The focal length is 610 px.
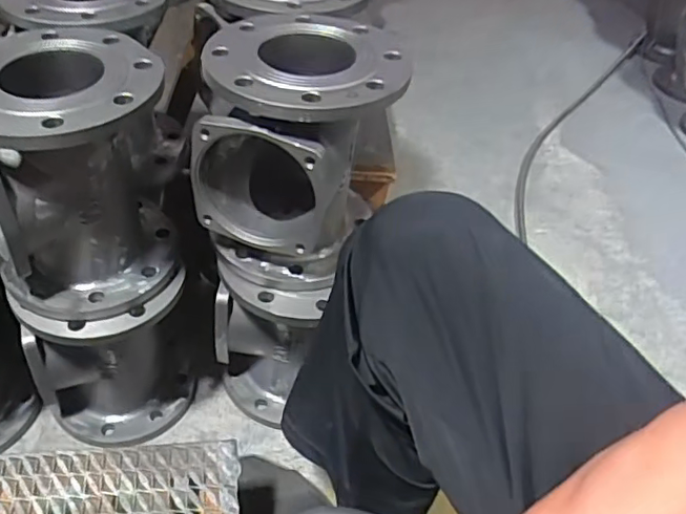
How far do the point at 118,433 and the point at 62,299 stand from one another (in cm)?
26.4

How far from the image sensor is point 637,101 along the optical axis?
68.17 inches

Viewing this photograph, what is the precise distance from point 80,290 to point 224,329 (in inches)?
8.05

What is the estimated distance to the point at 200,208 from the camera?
69.2 centimetres

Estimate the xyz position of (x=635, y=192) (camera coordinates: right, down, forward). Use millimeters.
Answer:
(611, -139, 1421)

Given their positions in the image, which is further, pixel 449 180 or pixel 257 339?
pixel 449 180

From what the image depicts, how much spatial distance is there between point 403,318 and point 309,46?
0.329 m

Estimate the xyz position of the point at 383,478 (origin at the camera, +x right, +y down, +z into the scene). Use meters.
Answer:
(0.033, 0.200, 0.562)

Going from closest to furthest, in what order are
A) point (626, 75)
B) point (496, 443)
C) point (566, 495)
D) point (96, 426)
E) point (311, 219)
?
point (566, 495), point (496, 443), point (311, 219), point (96, 426), point (626, 75)

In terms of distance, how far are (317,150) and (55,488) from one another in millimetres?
424

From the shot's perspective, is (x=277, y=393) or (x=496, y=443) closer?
(x=496, y=443)

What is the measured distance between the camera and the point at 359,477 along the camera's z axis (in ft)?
1.950

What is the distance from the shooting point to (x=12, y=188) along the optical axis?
54.6 centimetres

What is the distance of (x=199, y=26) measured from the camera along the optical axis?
0.853m

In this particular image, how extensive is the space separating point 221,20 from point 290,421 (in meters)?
0.511

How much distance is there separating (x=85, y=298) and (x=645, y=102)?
1.580m

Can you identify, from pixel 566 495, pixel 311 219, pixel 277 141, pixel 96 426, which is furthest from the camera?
pixel 96 426

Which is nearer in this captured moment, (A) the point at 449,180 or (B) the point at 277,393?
(B) the point at 277,393

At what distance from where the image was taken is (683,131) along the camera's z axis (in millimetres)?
1617

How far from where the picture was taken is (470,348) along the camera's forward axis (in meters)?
0.490

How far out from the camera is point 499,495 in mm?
477

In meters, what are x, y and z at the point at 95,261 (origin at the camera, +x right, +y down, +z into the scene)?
(-0.284, 0.006, 0.659)

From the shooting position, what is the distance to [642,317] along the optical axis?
1.141 m
